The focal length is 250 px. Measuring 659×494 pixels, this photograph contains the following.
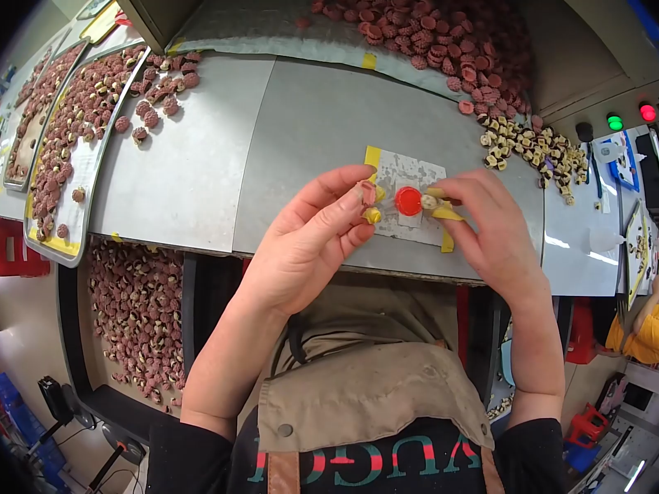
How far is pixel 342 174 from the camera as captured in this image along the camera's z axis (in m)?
0.193

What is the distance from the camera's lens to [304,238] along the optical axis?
180mm

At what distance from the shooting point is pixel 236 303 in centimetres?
20.2

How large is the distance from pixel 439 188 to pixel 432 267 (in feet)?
0.326

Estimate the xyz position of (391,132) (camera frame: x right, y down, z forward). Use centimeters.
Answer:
(6.7, -12.6, 25.2)

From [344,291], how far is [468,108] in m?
0.319

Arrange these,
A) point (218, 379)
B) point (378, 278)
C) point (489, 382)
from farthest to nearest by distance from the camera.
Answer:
point (489, 382) → point (378, 278) → point (218, 379)

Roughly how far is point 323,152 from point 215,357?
23.3 centimetres

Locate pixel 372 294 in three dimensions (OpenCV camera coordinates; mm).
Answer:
(66, 73, 385)

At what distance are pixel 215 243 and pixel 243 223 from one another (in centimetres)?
3.6

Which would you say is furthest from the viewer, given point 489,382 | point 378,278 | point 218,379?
point 489,382

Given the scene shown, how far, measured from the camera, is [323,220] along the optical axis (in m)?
0.181

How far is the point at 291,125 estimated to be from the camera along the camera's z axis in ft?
0.798

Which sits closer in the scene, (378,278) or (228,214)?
(228,214)

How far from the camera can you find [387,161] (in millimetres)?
249

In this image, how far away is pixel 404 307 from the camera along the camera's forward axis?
1.253ft

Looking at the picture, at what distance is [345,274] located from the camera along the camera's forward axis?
383 millimetres

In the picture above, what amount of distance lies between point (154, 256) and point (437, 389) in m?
0.496

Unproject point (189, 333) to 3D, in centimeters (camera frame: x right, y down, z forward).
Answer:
(-20.1, 12.0, 30.6)

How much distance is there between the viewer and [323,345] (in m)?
0.359

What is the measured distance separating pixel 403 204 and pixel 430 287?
8.56 inches

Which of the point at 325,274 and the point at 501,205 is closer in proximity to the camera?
the point at 501,205

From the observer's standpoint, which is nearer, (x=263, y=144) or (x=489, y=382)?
(x=263, y=144)
